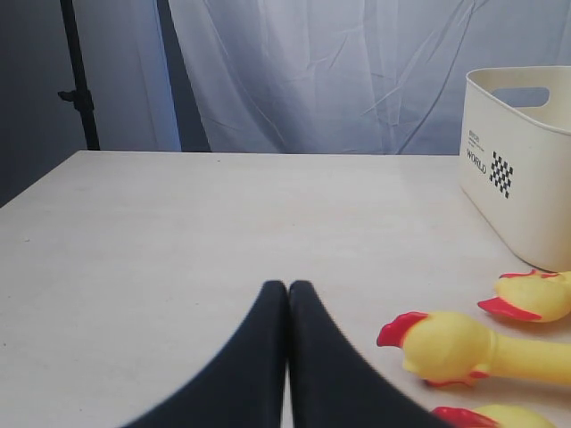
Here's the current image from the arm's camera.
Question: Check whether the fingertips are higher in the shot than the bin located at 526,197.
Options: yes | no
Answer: no

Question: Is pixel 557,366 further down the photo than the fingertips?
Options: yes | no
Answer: yes

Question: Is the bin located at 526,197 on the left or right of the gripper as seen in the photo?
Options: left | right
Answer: right

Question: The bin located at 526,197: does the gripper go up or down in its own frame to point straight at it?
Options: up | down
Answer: down

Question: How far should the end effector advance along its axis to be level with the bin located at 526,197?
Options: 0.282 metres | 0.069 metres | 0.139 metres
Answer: 0.282 metres

